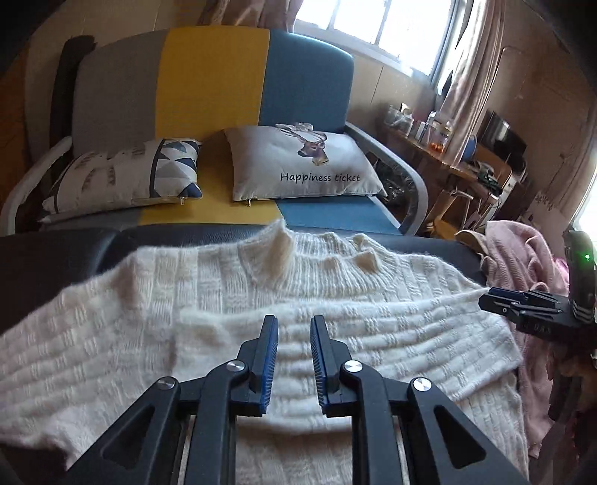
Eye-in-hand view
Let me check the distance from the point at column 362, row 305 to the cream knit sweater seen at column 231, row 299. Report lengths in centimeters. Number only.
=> 11.5
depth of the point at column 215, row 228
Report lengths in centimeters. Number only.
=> 25.1
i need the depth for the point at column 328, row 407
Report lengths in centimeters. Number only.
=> 6.5
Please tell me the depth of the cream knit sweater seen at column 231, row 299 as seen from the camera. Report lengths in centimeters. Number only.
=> 17.8
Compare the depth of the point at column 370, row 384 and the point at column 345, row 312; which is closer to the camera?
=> point at column 370, row 384
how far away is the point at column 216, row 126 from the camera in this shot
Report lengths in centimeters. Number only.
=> 67.8
